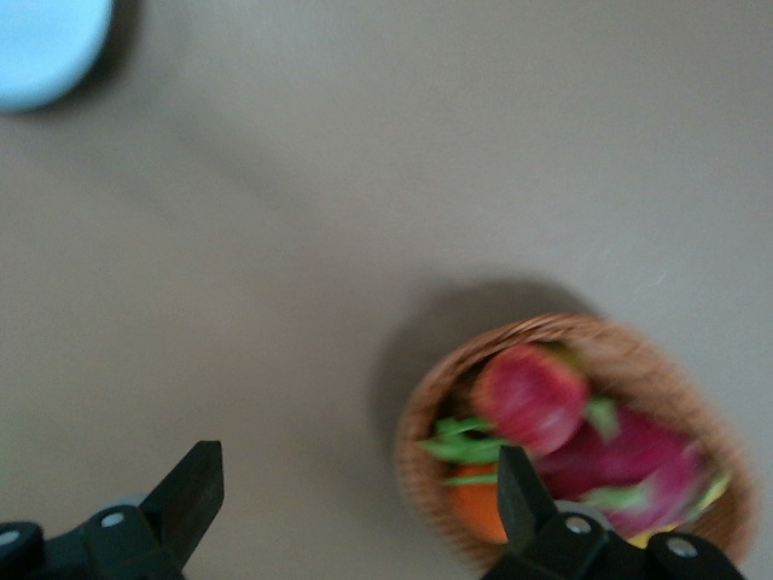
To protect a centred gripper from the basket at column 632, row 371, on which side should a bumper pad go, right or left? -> right
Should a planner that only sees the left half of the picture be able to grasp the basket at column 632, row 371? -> no
